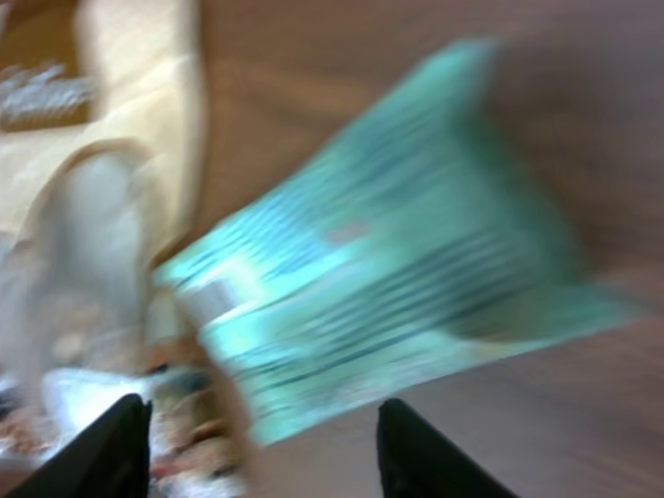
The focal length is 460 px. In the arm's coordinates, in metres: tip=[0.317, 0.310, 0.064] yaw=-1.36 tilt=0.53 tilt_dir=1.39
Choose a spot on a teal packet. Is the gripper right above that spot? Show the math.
Teal packet: pixel (390, 275)
Where the gripper would land: (373, 315)
Error right in the image ≈ 0.005 m
Error up in the image ≈ 0.015 m
Image right, in the arm's axes = (cos(yaw), sin(yaw)) = (cos(-1.36), sin(-1.36)) = (0.209, -0.978)
Image up, in the arm's axes = (-sin(yaw), cos(yaw)) = (0.978, 0.209)
Move = error right × image right + error up × image up = 0.005 × (0.209, -0.978) + 0.015 × (0.978, 0.209) = (0.016, -0.002) m
Target = tip + move = (0.317, 0.310) + (0.016, -0.002) = (0.333, 0.308) m
Length of the move = √(0.016² + (-0.002)²) = 0.016 m
Lined up (within 0.02 m)? 0.016 < 0.02, so yes
